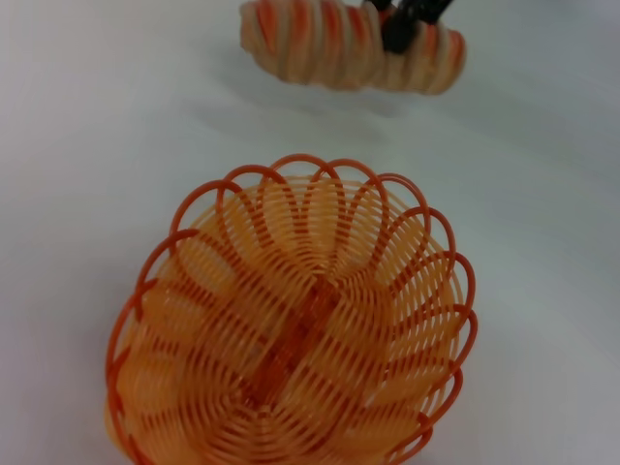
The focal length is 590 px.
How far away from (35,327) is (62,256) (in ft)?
0.131

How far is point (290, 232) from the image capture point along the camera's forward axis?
0.962 ft

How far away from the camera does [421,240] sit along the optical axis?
0.948ft

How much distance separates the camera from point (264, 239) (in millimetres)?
286

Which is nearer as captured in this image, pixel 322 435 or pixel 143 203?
pixel 322 435

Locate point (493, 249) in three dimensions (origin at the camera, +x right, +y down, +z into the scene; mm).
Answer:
(110, 8, 343)

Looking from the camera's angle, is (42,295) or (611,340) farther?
(611,340)

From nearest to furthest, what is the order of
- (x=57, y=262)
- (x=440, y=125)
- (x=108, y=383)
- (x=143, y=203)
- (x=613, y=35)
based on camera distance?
(x=108, y=383) → (x=57, y=262) → (x=143, y=203) → (x=440, y=125) → (x=613, y=35)

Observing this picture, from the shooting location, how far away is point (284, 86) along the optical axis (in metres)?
0.410

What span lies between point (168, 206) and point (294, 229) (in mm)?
71

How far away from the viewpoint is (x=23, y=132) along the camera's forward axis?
0.328 m

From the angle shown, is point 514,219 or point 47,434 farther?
point 514,219

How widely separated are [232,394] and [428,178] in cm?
20.0

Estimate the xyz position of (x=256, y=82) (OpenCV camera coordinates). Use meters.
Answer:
(-0.032, -0.105, 0.406)

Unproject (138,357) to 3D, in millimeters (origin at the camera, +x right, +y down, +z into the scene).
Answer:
(-61, 45, 220)

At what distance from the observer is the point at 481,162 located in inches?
15.67

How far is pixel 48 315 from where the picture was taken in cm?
25.7

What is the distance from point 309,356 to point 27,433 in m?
0.113

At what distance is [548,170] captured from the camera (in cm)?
40.8

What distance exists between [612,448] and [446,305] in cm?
10.1

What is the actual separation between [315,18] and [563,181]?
20.9 centimetres

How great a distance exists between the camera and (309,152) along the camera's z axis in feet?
1.205

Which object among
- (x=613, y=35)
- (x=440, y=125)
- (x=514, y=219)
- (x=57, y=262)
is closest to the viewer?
(x=57, y=262)
